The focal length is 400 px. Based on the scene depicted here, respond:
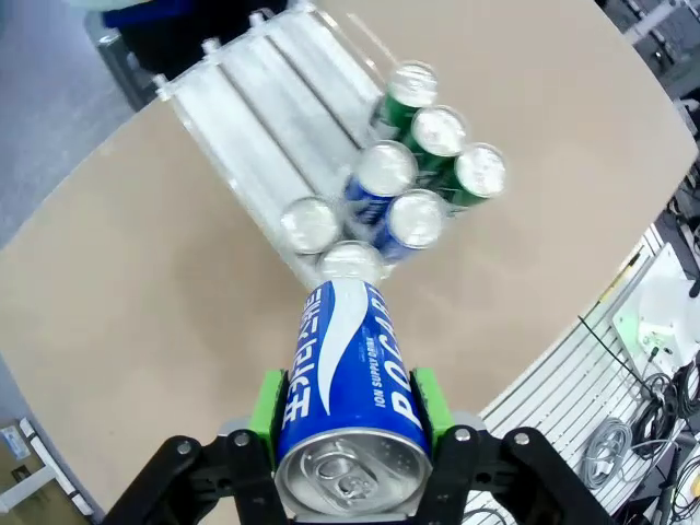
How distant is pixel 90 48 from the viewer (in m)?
1.340

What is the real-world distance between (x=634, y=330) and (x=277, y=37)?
2.638ft

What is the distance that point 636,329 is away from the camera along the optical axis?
24.46 inches

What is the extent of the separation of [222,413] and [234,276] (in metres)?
0.170

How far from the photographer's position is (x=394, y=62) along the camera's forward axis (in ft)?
1.590

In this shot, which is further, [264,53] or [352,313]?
[264,53]

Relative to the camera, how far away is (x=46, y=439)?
119.5cm

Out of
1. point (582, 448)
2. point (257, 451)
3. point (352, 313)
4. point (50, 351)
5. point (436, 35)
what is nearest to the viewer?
point (257, 451)

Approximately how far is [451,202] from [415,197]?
0.072 metres

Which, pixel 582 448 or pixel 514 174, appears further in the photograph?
pixel 582 448

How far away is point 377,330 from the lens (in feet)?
0.529

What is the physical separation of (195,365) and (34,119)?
1.726 meters

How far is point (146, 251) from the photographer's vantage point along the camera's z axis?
44.4cm

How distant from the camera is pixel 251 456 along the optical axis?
92 mm

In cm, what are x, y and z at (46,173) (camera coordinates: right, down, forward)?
(-130.6, -39.5, 128.9)

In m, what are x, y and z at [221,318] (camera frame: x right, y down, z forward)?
(-0.154, 0.063, 0.447)

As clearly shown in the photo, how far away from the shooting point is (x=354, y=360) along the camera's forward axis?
0.134 meters

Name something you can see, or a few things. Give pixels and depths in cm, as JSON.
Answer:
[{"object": "can", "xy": [349, 384], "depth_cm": 11.9}]
